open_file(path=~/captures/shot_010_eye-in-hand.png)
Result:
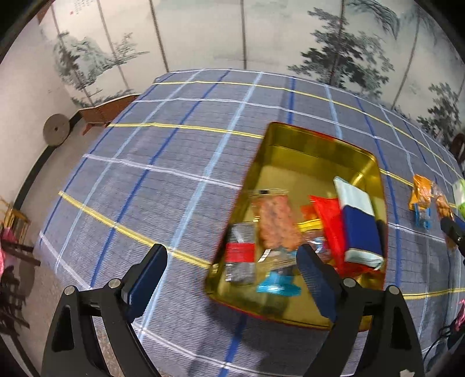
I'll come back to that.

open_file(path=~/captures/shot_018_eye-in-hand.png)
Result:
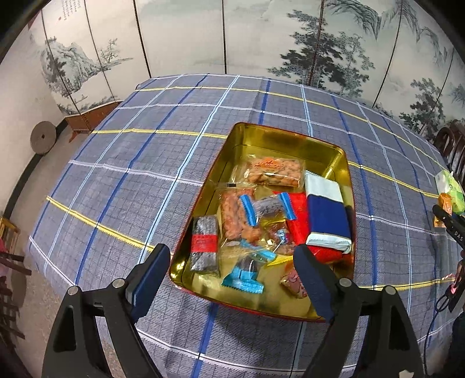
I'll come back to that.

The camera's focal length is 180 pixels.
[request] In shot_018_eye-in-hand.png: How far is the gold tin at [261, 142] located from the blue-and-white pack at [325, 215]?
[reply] Approximately 0.155 m.
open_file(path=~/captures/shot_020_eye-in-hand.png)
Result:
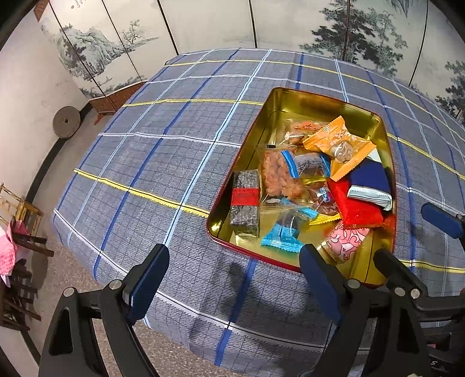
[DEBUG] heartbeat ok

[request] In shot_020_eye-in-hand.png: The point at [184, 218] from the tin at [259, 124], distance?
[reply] Approximately 0.148 m.
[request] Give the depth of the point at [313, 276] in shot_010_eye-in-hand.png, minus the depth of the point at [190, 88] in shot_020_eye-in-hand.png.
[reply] -0.291 m.
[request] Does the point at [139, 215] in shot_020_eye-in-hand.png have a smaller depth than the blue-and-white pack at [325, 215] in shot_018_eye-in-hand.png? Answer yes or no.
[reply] No.
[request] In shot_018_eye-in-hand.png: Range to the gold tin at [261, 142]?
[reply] Approximately 0.276 m.
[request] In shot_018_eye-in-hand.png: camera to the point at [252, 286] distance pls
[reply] Approximately 0.166 m.
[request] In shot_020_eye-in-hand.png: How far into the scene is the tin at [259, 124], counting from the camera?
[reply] Approximately 0.222 m.
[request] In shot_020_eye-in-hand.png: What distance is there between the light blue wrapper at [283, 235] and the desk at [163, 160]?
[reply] Approximately 0.205 m.
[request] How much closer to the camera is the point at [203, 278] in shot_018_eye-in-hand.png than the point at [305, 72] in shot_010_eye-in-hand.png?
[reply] 0.555 m.
